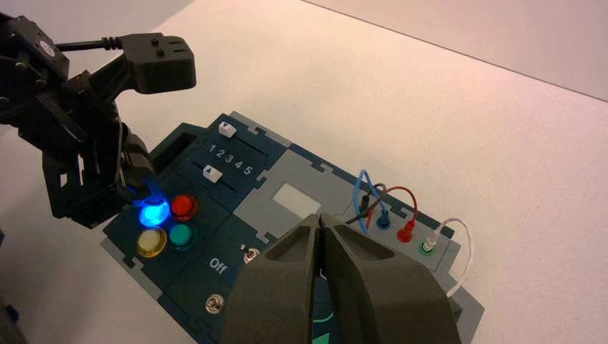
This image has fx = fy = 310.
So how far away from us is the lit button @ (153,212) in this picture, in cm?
31.7 cm or so.
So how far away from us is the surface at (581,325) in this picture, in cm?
26.5 cm or so.
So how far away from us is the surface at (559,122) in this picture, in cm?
37.2 cm or so.
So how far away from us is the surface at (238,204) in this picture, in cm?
33.7 cm or so.
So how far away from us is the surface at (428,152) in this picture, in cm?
37.5 cm or so.
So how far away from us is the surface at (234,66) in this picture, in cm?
52.9 cm or so.
